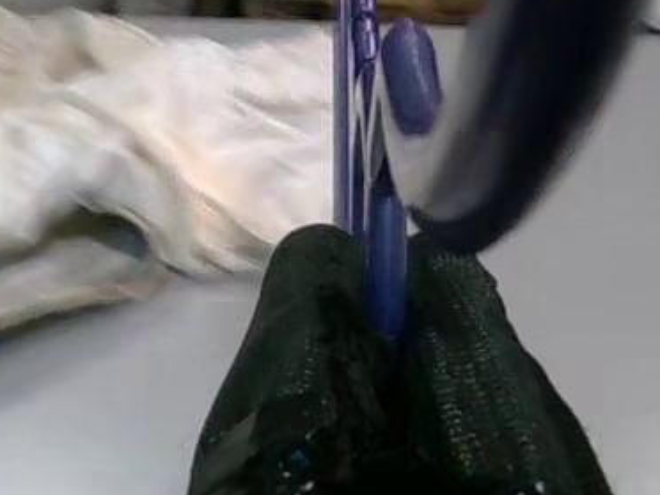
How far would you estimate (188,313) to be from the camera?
340 mm

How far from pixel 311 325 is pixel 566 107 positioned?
31 millimetres

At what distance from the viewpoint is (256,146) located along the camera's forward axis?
0.446m

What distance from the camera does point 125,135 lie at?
0.340 m

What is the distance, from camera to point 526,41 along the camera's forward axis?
64 millimetres

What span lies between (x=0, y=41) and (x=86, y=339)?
0.268m

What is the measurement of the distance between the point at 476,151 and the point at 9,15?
52.1 centimetres

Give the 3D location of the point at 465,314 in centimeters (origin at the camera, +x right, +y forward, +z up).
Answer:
(1.4, 7.2, -0.7)

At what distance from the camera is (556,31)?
0.063 meters

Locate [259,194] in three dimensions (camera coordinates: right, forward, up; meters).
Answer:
(-0.040, 0.401, 0.030)

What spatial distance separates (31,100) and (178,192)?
0.094 m

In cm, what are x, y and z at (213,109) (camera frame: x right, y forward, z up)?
(-7.6, 46.3, 9.1)

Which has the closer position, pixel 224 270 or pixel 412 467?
pixel 412 467

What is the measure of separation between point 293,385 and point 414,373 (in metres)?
0.013

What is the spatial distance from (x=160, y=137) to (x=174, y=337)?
0.141 meters

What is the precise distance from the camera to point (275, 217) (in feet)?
1.248

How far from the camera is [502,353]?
0.225 ft

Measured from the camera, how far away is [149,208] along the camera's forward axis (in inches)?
13.02

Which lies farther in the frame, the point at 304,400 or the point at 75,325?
the point at 75,325

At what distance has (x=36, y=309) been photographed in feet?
1.036

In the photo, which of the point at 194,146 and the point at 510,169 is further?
the point at 194,146
